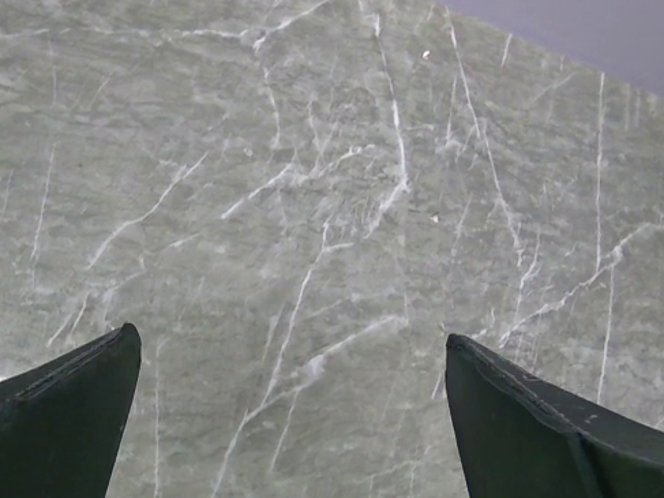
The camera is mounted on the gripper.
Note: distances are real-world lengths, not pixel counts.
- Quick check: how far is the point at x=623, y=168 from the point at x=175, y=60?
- about 52.1 centimeters
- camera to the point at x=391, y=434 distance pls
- about 38.6 centimeters
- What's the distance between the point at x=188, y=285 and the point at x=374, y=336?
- about 14.6 centimeters
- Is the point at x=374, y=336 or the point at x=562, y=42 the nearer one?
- the point at x=374, y=336
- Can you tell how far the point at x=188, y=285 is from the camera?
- about 36.9 centimeters
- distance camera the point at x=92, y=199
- about 36.6 centimeters
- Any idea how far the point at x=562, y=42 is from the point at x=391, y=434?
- about 54.6 centimeters
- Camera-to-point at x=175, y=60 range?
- about 44.3 centimeters
